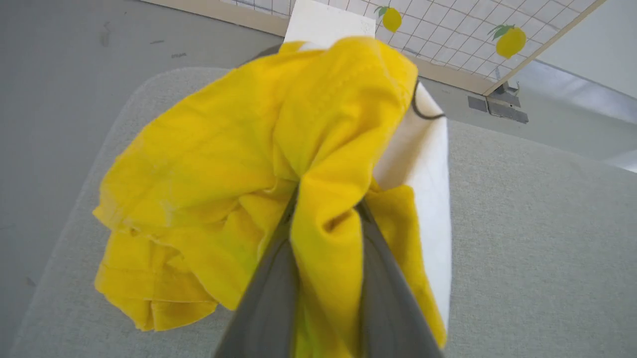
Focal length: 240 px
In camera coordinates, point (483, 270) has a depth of 21.3 cm.
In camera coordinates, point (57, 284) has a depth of 16.9 cm.
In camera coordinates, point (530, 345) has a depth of 19.5 cm.
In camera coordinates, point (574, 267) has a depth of 23.4 cm.
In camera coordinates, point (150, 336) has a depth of 16.1 cm.
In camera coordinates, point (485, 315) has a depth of 19.8 cm.
